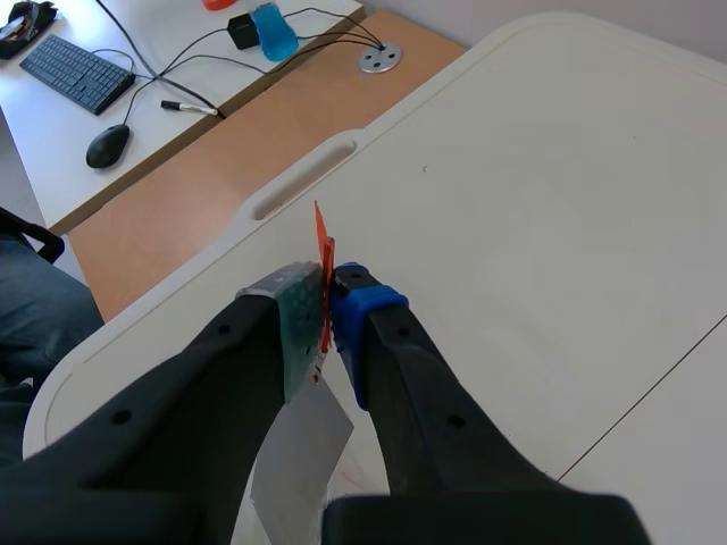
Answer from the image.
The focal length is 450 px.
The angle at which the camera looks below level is 58 deg.
